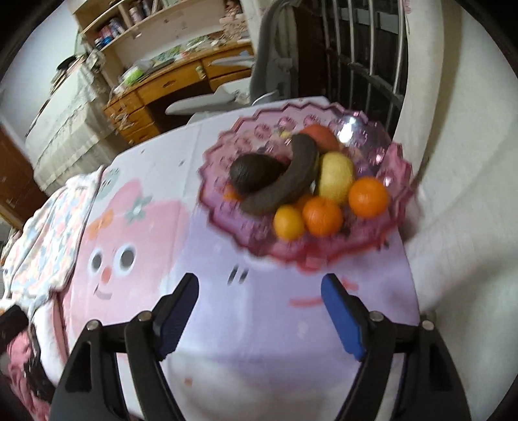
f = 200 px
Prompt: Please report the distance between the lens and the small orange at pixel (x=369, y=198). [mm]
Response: 180 millimetres

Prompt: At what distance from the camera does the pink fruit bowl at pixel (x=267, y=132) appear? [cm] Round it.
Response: 31 centimetres

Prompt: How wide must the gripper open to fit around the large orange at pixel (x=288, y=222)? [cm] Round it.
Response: 3 centimetres

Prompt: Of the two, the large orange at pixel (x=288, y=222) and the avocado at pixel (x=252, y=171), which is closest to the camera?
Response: the large orange

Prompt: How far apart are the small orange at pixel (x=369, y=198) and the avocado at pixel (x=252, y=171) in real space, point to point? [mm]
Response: 139 millimetres

